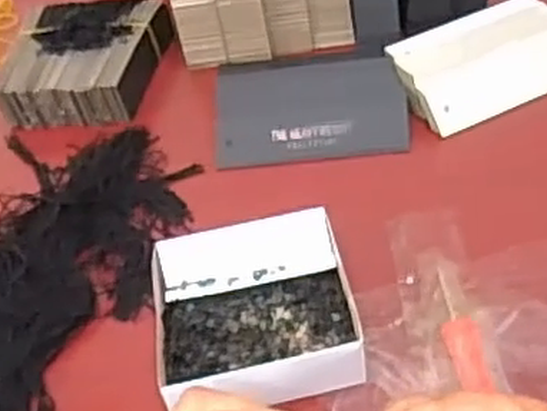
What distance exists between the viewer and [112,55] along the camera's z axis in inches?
25.77

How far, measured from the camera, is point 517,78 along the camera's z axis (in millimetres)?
587

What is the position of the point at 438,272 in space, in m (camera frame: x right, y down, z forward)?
(0.090, 0.037, 0.475)

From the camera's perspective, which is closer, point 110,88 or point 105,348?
point 105,348

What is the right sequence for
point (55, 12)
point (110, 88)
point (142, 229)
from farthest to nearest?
point (55, 12)
point (110, 88)
point (142, 229)

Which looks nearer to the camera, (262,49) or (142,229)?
(142,229)

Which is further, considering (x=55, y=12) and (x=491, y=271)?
(x=55, y=12)

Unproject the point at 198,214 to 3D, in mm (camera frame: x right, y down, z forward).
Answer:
(-46, 5, 552)

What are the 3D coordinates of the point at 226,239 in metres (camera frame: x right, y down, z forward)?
(-0.025, 0.019, 0.501)

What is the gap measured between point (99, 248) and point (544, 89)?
0.309 metres

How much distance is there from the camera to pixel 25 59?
67.0cm

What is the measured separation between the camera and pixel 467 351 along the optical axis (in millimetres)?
427

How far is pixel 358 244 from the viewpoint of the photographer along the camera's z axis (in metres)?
0.500

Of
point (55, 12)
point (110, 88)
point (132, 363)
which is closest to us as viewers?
point (132, 363)

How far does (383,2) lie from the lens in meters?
0.650

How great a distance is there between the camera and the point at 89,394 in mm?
461

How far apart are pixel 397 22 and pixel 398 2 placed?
0.016 metres

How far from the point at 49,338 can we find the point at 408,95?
27.0cm

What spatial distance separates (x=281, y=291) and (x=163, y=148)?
6.82 inches

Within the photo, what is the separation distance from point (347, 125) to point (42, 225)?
198 mm

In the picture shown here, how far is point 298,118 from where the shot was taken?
0.590 meters

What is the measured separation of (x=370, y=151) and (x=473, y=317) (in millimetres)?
157

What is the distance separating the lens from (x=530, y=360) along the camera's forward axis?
0.421 m
